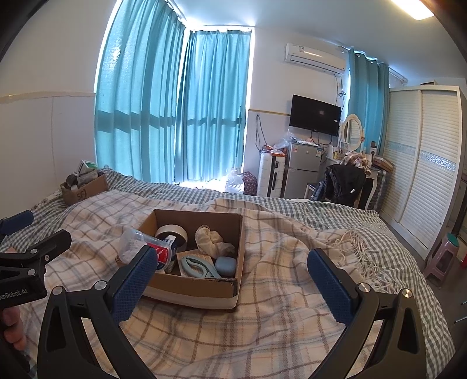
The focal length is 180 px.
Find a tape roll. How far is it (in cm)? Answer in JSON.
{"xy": [172, 229], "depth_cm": 39.0}
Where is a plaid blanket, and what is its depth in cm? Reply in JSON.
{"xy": [376, 244], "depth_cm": 36.5}
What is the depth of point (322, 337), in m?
0.170
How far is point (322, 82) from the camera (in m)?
1.889
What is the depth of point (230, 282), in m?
0.239
